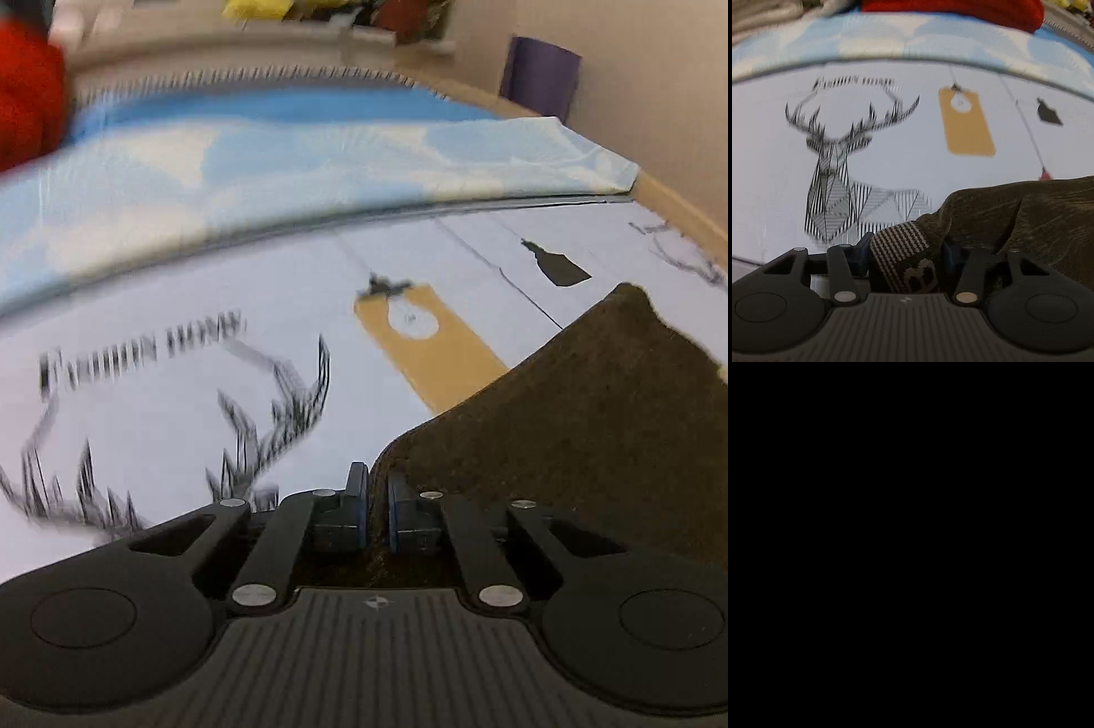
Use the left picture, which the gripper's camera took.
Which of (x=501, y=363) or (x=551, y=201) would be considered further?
(x=551, y=201)

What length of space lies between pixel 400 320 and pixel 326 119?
1.466 ft

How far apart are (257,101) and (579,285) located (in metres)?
0.594

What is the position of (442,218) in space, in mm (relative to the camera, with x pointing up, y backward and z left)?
(128, -346, -68)

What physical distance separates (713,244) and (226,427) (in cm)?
66.1

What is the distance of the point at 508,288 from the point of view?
28.1 centimetres

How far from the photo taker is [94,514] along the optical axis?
0.452 feet

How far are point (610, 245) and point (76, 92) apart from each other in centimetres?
109.6

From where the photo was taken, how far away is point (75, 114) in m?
0.465

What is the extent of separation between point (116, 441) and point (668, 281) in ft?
1.600

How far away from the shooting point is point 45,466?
0.146 meters

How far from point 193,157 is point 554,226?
0.386 meters

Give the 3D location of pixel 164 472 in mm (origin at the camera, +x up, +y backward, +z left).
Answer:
(-45, -157, 84)

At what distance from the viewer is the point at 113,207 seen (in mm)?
298

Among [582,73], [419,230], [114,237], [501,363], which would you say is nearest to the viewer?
[501,363]

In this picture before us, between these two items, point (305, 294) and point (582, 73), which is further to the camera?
point (582, 73)

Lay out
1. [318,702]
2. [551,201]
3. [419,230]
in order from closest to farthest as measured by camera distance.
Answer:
[318,702] → [419,230] → [551,201]

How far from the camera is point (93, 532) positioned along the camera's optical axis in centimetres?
13.3

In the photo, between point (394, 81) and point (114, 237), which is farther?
point (394, 81)

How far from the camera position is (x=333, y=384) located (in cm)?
20.2

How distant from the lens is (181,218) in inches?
11.44

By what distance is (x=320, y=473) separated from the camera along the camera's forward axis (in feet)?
0.551

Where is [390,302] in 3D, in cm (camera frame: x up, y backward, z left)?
(3.7, -25.1, -1.6)
